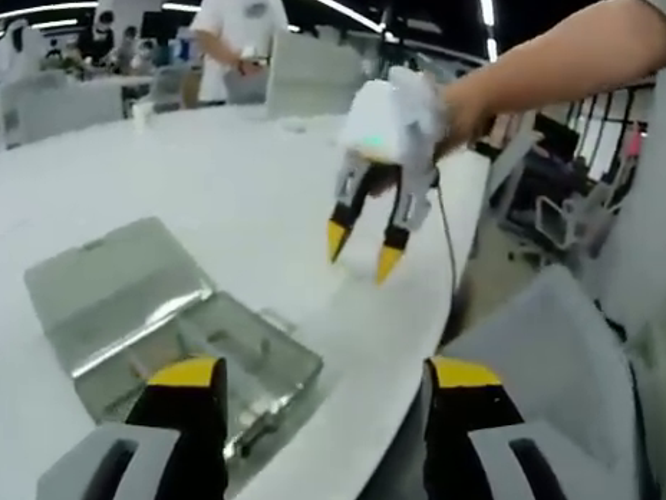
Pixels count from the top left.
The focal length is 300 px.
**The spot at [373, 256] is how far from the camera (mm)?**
About 453 mm

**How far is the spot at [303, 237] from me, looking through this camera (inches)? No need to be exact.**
About 18 in

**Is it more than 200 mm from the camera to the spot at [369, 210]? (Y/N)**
Y

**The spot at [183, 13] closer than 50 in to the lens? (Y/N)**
N

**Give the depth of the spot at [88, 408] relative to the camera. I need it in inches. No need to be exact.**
About 5 in

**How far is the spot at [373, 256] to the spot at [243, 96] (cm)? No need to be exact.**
About 136 cm

